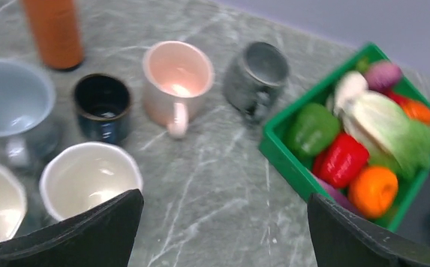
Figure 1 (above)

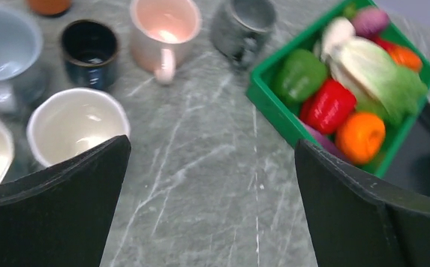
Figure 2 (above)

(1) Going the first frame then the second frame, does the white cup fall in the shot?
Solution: no
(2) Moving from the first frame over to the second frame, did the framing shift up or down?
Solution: down
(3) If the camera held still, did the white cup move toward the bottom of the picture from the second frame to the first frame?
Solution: yes
